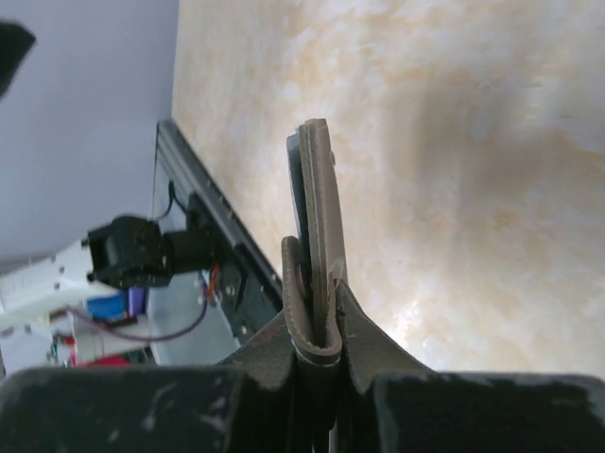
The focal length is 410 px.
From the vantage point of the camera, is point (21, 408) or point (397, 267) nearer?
point (21, 408)

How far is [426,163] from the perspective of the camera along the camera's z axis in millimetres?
261

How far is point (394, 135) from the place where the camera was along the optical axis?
0.28 m

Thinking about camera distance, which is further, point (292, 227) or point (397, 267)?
point (292, 227)

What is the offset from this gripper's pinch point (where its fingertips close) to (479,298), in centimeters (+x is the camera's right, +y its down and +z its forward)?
(9.9, 2.2, 9.1)

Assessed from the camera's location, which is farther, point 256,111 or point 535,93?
point 256,111

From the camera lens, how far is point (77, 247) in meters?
0.50

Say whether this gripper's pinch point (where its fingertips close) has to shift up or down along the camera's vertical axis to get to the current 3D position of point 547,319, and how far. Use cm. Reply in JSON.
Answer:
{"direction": "down", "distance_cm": 2.8}

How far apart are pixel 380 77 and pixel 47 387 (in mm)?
291

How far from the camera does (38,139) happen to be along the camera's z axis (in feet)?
2.29

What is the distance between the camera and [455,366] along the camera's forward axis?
0.26 metres

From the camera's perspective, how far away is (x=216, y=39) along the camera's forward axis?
0.52 meters

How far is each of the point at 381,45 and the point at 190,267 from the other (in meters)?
0.39

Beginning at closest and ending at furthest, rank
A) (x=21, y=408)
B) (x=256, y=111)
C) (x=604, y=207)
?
1. (x=21, y=408)
2. (x=604, y=207)
3. (x=256, y=111)

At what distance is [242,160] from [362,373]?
44.9cm

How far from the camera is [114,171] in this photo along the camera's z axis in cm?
79.3

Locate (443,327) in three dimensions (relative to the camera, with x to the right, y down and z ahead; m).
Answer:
(0.095, 0.068, 0.266)

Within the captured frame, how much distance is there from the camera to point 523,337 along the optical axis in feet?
0.71

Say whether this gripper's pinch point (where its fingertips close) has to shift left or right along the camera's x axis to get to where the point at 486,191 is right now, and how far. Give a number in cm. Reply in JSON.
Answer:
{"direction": "right", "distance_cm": 9.7}

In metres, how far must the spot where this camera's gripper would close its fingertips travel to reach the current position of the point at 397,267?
0.16

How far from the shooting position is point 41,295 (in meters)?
0.49

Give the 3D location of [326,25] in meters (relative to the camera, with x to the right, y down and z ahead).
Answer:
(0.020, -0.164, 0.333)

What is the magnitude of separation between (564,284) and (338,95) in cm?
21.7

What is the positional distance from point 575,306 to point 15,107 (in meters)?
0.77

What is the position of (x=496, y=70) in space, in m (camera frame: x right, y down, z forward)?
(0.105, -0.085, 0.213)

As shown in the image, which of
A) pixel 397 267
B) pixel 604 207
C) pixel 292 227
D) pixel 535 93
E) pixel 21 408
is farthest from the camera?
pixel 292 227

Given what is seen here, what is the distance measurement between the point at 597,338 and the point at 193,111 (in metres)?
0.57
